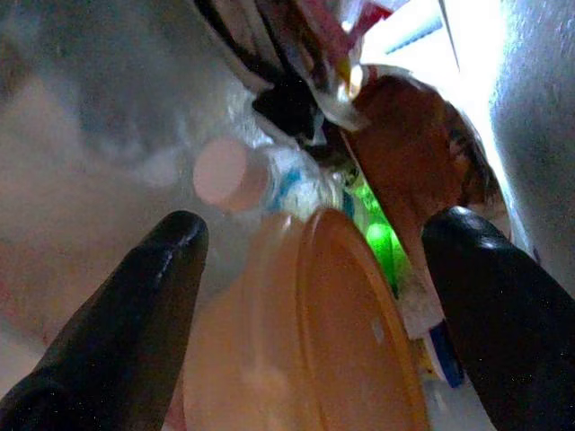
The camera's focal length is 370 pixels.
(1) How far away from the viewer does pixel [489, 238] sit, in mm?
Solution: 78 millimetres
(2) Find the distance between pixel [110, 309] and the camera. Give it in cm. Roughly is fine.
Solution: 6 centimetres
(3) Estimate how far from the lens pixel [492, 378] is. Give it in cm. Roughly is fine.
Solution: 7 centimetres
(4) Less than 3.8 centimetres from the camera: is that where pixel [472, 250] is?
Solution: No
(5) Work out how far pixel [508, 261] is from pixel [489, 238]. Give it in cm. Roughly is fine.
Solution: 1 centimetre
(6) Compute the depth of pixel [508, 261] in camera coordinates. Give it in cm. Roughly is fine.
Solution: 7 centimetres
